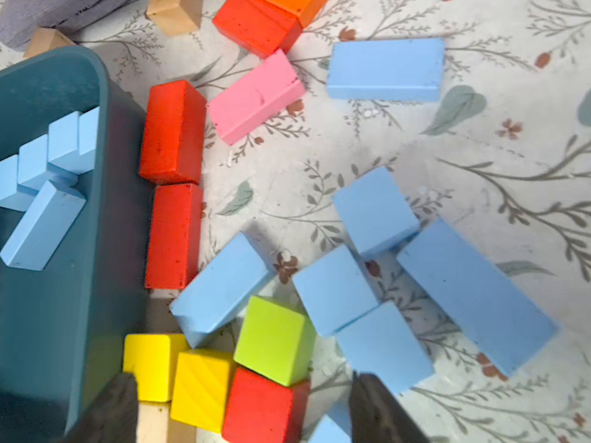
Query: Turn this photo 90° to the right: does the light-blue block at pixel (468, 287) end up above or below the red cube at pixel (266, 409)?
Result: below
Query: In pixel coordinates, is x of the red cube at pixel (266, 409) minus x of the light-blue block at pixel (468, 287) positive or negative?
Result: negative
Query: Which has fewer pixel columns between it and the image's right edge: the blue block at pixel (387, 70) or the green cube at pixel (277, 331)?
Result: the blue block
